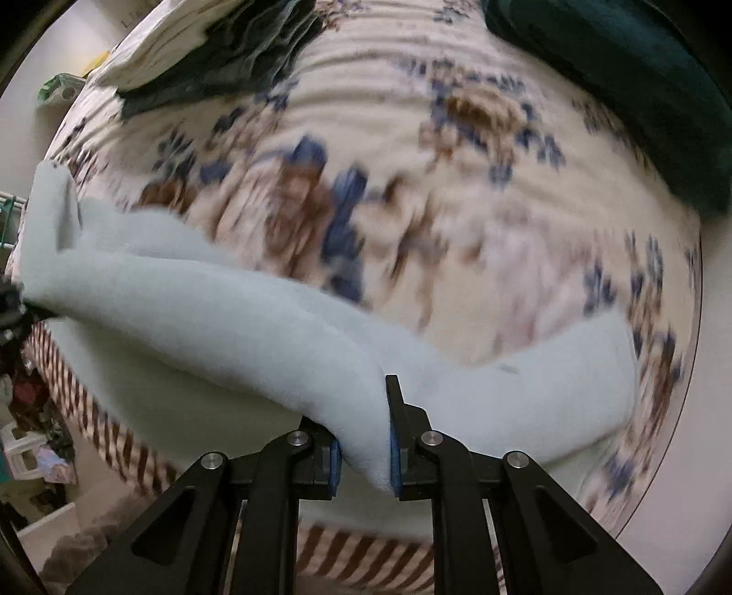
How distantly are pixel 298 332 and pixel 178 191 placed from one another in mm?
225

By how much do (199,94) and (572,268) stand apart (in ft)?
1.415

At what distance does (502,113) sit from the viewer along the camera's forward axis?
201 millimetres

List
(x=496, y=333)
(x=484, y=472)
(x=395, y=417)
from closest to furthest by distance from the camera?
1. (x=484, y=472)
2. (x=395, y=417)
3. (x=496, y=333)

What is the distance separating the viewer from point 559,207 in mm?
198

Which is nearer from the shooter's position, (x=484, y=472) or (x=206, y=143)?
(x=484, y=472)

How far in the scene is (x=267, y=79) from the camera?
0.209 meters

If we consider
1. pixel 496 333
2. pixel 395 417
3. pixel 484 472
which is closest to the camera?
pixel 484 472

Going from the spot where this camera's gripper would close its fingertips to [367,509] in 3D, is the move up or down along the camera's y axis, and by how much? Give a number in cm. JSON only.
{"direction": "down", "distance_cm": 9.9}

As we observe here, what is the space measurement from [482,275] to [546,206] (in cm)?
9.5

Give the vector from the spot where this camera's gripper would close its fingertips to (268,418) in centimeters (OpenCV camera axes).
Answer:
(-5.9, 2.8, 2.3)

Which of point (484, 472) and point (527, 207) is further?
point (527, 207)

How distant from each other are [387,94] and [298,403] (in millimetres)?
261

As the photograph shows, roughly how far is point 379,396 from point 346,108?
239 mm

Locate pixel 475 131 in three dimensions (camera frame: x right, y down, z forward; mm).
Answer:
(97, -160, 201)

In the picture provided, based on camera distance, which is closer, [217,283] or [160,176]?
[217,283]

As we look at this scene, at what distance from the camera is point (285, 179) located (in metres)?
0.205

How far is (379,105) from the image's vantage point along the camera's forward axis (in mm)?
205

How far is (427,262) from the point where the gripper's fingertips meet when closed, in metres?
0.109

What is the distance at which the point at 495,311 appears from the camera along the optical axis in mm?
197

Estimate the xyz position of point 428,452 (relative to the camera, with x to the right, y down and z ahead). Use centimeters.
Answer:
(1.9, 4.3, 7.6)

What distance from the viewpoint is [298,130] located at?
20.7 cm

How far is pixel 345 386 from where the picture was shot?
0.310 ft

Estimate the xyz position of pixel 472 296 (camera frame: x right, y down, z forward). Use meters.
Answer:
(0.078, -0.010, 0.198)

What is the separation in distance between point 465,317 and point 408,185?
4.32 inches

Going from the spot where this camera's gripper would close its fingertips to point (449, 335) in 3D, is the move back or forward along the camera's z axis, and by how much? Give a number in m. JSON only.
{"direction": "forward", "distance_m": 0.068}

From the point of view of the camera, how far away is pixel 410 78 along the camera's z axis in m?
0.204
